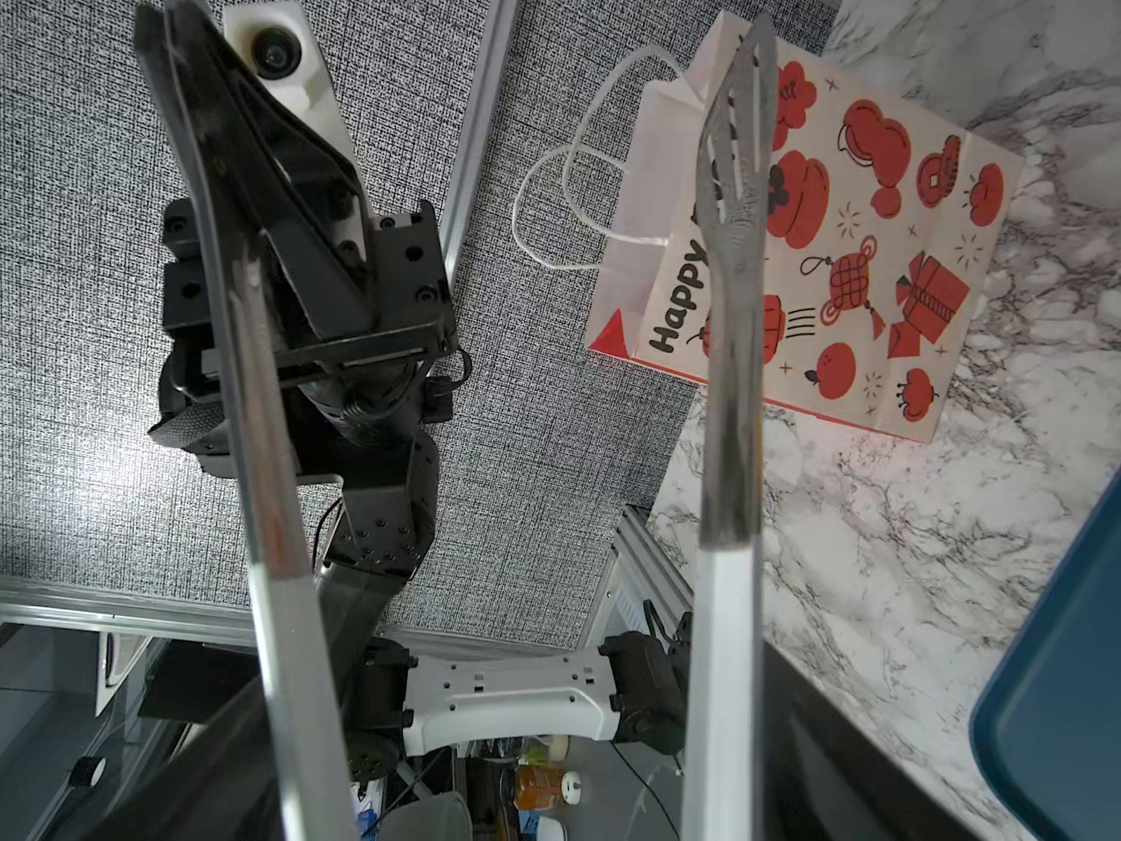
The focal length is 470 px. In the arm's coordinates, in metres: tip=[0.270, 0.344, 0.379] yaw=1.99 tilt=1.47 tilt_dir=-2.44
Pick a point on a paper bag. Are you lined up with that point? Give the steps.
Paper bag: pixel (850, 241)
Spot straight below the gripper: right of the picture
Error right in the picture ≈ 0.037 m (measured parallel to the ground, though from here the point appears left of the landing spot)
Error up in the picture ≈ 0.276 m
Picture right, in the arm's axes = (cos(yaw), sin(yaw)) = (cos(1.99), sin(1.99)) = (-0.407, 0.913)
Picture up, in the arm's axes = (-sin(yaw), cos(yaw)) = (-0.913, -0.407)
Move = error right × picture right + error up × picture up = 0.037 × (-0.407, 0.913) + 0.276 × (-0.913, -0.407) = (-0.267, -0.079) m
New position = tip + move = (0.270, 0.344) + (-0.267, -0.079) = (0.003, 0.265) m
Distance to move = √((-0.267)² + (-0.079)²) = 0.278 m
Lined up (within 0.02 m)? 0.278 ≥ 0.02, so no
